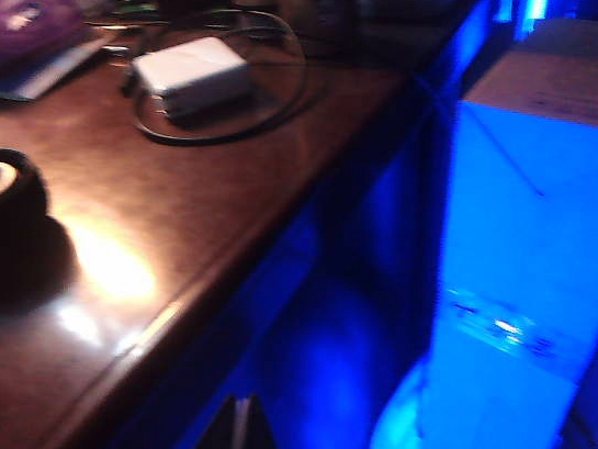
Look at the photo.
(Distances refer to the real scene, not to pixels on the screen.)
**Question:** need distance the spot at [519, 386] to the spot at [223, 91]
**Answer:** 35.2 centimetres

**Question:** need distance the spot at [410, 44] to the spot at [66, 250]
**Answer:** 35.5 centimetres

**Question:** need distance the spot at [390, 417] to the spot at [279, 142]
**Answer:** 65.3 centimetres

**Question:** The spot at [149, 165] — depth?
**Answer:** 35.8 centimetres

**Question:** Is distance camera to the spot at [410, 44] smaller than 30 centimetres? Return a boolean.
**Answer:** false

